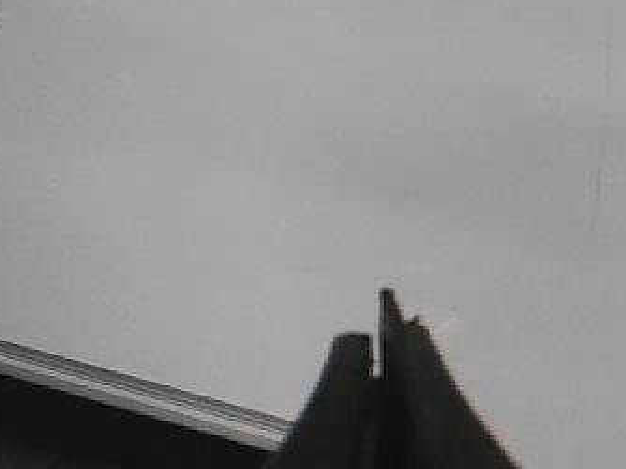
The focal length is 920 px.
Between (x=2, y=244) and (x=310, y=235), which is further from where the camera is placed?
(x=2, y=244)

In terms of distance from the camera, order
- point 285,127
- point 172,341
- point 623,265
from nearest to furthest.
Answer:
1. point 623,265
2. point 285,127
3. point 172,341

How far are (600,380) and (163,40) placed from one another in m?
0.250

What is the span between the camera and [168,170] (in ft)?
1.448

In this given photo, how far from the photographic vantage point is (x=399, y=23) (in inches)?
14.88

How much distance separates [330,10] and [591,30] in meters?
0.109

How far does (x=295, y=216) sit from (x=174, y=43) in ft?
0.317

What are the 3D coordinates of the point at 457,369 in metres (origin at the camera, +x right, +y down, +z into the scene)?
(0.068, 0.063, 0.434)

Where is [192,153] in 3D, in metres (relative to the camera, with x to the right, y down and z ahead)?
(-0.056, -0.038, 0.433)

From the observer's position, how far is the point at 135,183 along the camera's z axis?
1.476 ft

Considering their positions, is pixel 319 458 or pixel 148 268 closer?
pixel 319 458

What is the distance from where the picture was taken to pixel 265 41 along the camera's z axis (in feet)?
1.314

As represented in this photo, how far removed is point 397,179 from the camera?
406mm

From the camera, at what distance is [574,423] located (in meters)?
0.425

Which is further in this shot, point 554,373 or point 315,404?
point 554,373

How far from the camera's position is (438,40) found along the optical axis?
37.5 cm

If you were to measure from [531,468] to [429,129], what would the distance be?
17.2cm

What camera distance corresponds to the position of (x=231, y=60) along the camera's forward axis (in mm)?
409

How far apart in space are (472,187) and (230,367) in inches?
6.36

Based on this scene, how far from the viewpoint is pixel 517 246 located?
0.400 m

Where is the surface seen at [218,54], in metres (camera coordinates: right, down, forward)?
(-0.042, -0.081, 0.410)

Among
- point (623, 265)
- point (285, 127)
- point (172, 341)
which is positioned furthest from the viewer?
point (172, 341)

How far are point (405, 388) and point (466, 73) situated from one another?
297mm
